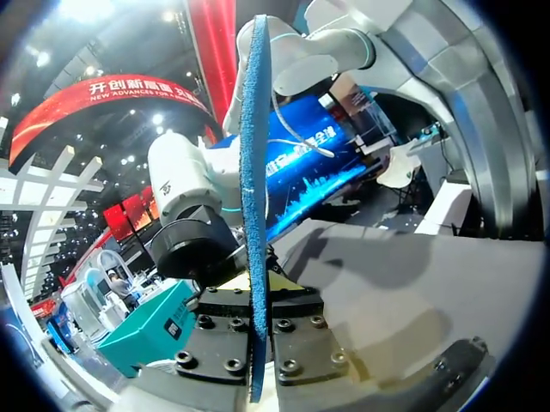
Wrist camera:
Tell me how far into the scene point x=192, y=126 sits, measured from the camera.
Options: 3.6m | 7.6m | 5.3m | 11.1m
-> 5.3m
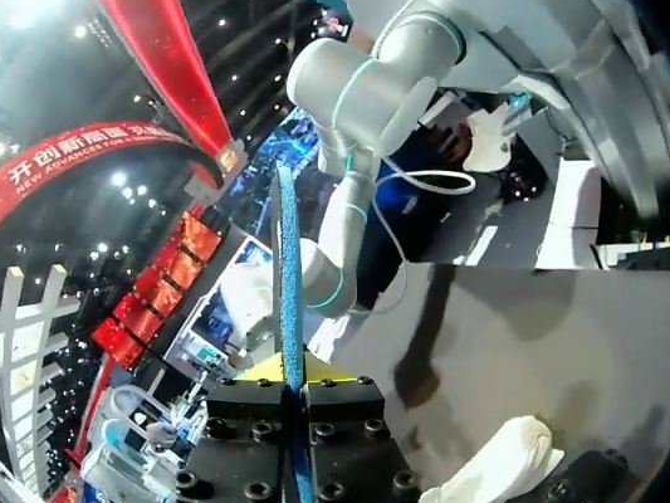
Tell me how far into the scene point x=378, y=382 sits, measured from the camera.
Options: 0.1m | 0.7m | 0.3m | 0.2m
-> 0.7m
